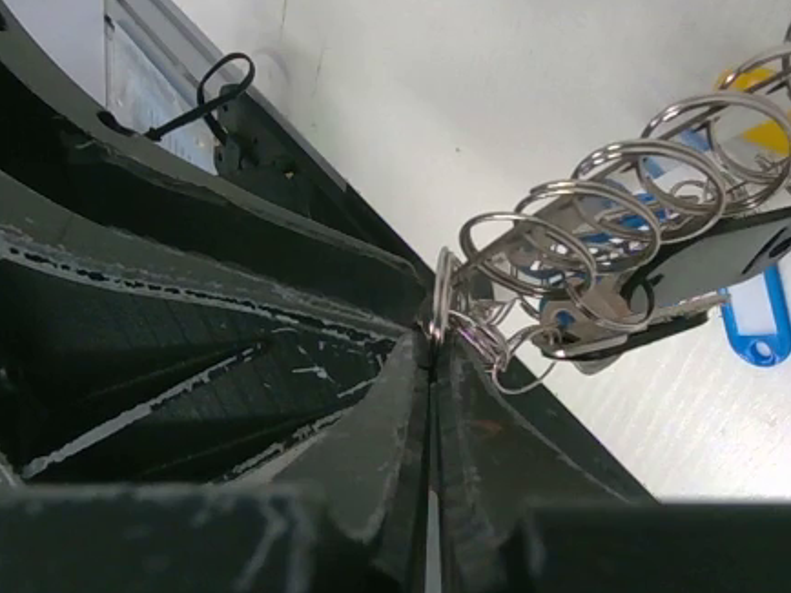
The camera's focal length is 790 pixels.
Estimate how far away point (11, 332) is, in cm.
14.1
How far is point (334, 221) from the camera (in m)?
0.440
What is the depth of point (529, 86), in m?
0.317
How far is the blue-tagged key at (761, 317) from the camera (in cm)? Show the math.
Real span ≈ 2.2 cm
Edge pixels: (726, 326), (788, 312)
Span in the image = sqrt((788 - 726)^2 + (326 - 312)^2) = 64 px
Distance = focal length * real span / span in the image = 790 * 2.2 / 64 = 27.2 cm
